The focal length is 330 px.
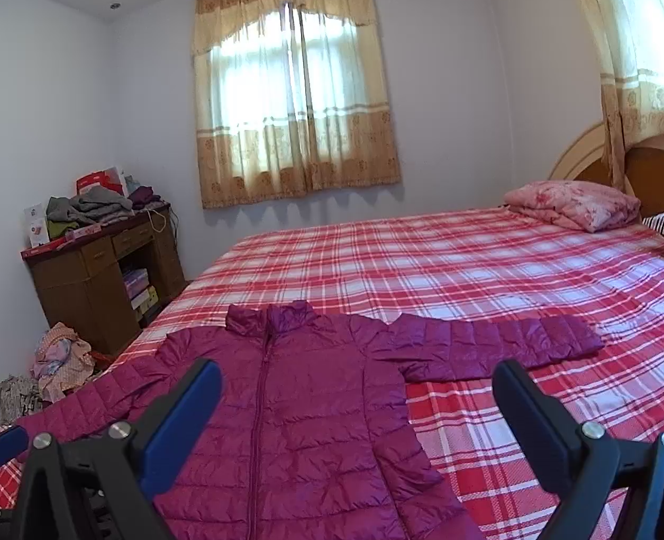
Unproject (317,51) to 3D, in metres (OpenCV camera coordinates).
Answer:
(-0.128, -1.559, 1.932)

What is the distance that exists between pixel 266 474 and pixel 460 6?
2907 millimetres

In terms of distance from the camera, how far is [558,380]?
362mm

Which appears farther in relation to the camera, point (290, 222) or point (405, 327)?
point (290, 222)

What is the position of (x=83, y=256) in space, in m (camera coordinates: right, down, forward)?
(-1.325, -0.067, 1.344)

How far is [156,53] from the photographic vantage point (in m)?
1.94

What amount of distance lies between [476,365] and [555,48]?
1987 millimetres

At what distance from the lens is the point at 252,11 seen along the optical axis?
5.917ft

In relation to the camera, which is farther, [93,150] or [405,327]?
[93,150]

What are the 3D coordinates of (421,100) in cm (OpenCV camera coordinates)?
(63.5, -124.0, 206.7)

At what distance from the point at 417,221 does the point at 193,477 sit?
1365 mm

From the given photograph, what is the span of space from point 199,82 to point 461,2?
6.997 ft

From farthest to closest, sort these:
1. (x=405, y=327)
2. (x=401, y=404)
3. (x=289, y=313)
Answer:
1. (x=289, y=313)
2. (x=405, y=327)
3. (x=401, y=404)

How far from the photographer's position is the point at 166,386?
1.502 feet

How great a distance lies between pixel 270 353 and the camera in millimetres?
555

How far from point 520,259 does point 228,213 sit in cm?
210.7

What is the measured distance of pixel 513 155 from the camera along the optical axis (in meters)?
2.14

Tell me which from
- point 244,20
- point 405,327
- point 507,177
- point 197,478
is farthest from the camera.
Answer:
point 507,177

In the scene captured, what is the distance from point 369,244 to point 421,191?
4.442ft

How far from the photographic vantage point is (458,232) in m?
1.16

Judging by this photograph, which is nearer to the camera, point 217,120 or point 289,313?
point 289,313

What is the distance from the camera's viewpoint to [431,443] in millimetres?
326

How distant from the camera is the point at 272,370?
50.2cm
